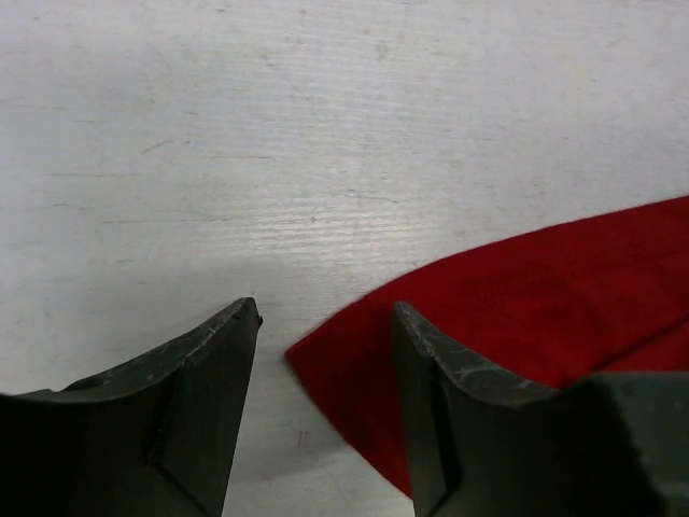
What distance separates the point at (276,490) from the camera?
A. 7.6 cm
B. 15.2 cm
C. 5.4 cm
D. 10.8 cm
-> B.
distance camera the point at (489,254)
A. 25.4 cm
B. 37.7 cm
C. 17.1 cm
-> C.
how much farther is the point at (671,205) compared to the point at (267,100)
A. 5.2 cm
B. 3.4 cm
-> B.
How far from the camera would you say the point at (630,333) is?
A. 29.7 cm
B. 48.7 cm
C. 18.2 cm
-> C.
